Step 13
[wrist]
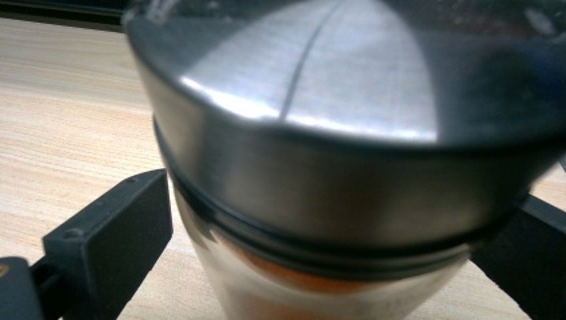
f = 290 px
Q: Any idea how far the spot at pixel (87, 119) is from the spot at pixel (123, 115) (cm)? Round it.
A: 3 cm.
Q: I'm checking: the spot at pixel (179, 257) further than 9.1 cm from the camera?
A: Yes.
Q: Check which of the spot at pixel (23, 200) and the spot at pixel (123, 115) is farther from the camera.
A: The spot at pixel (123, 115).
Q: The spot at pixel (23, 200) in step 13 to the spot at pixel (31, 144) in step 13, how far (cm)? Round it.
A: 6 cm.
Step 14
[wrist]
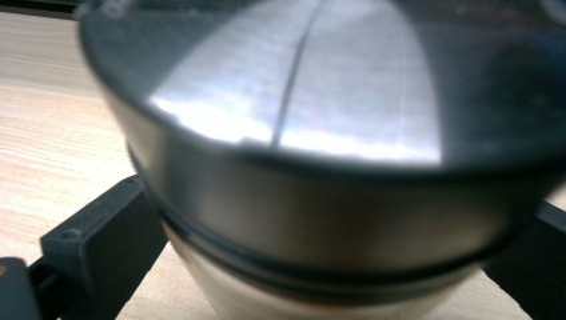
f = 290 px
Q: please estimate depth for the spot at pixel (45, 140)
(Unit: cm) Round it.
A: 25 cm.
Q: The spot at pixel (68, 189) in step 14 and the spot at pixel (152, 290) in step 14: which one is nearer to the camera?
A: The spot at pixel (152, 290) in step 14.
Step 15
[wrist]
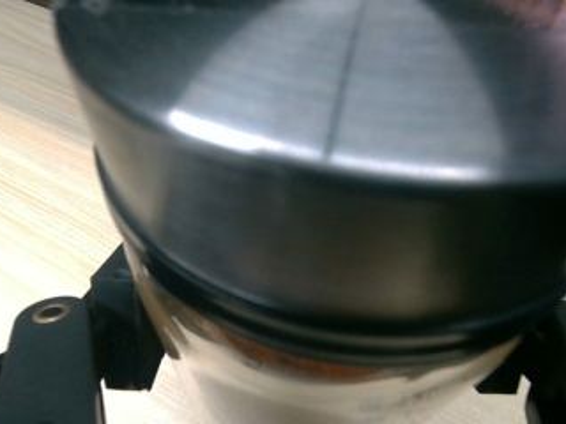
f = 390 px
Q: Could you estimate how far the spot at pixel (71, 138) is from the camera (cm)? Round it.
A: 35 cm.
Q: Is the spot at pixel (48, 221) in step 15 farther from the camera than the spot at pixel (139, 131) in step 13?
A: Yes.
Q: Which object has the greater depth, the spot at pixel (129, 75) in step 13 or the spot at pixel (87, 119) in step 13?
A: The spot at pixel (129, 75) in step 13.
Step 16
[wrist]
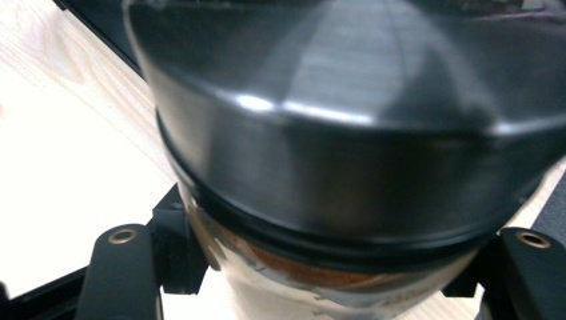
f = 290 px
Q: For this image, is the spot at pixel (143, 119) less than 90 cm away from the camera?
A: Yes.
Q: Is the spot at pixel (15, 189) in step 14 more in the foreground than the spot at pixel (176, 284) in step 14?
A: No.
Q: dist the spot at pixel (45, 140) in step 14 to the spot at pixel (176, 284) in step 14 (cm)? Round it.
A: 18 cm.
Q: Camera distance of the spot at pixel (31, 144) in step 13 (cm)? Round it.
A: 25 cm.
